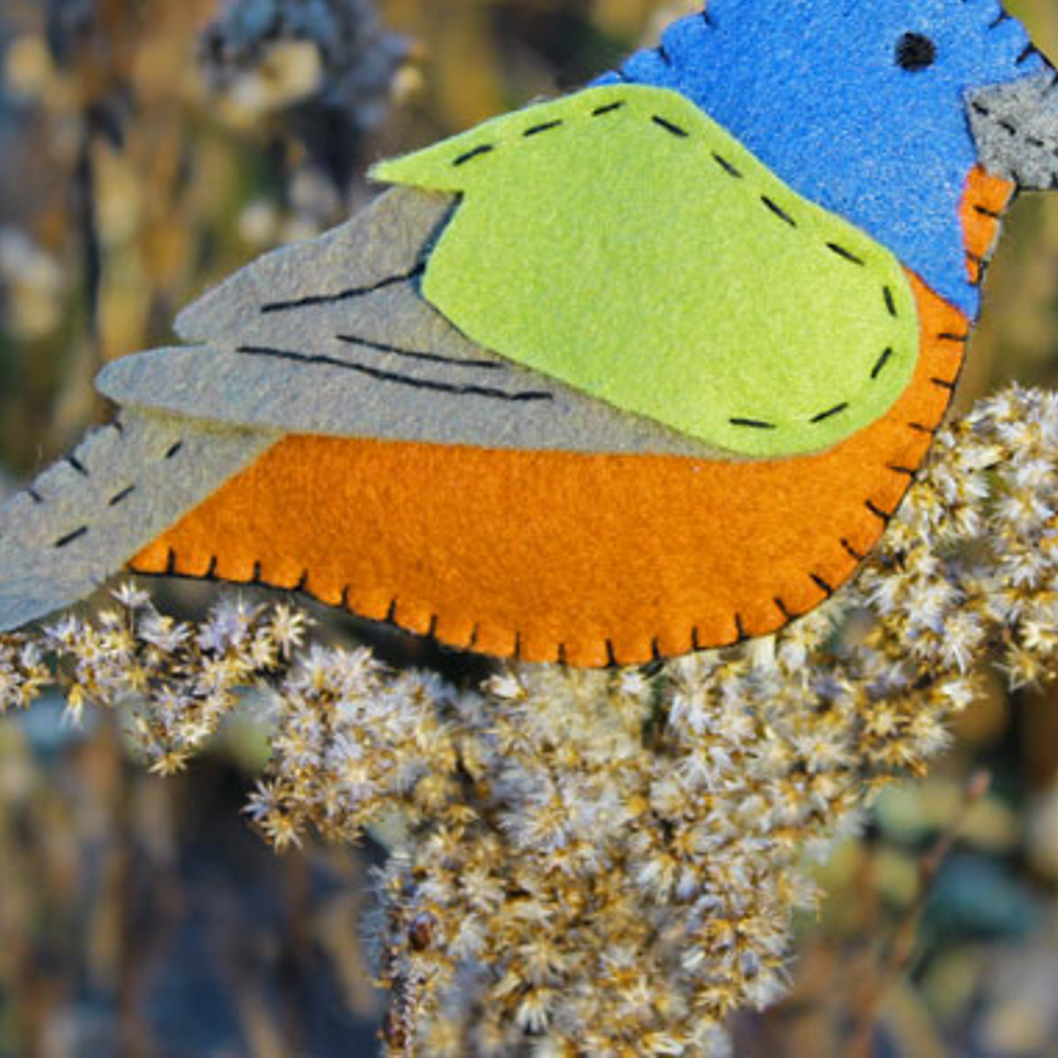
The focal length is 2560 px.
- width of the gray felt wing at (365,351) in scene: 2.1cm
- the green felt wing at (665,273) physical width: 2.5cm
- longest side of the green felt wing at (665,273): 4.7cm
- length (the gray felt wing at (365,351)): 5.2cm
